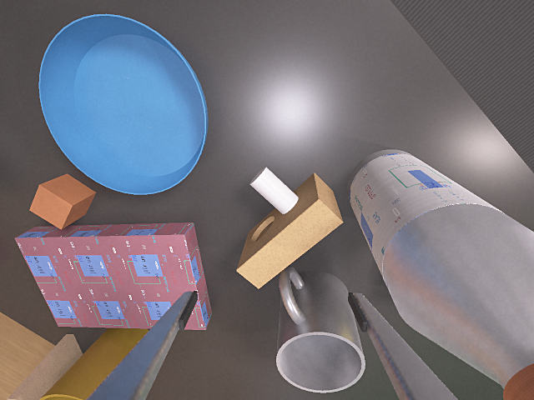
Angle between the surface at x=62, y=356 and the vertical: 0°
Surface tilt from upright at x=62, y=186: 0°
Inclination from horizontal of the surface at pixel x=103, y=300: 0°
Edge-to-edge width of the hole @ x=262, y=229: 3.1 cm
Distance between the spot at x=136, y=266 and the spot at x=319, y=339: 20.6 cm
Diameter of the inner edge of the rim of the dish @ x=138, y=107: 13.2 cm
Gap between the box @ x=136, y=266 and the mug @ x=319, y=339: 8.3 cm
